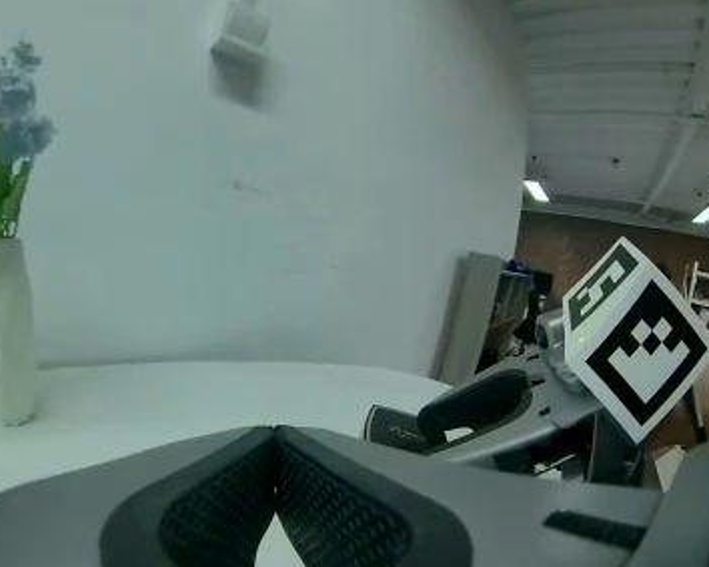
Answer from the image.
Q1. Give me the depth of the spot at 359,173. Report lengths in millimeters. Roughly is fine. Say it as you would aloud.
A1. seven hundred twenty millimetres

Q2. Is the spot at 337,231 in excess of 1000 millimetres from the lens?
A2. no

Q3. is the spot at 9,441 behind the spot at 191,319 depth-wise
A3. no

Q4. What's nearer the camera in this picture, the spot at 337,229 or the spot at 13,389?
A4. the spot at 13,389

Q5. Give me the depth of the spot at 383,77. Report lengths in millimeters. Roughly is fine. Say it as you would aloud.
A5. seven hundred twenty-seven millimetres

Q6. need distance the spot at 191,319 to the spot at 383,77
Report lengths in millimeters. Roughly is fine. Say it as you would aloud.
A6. seven hundred sixty millimetres

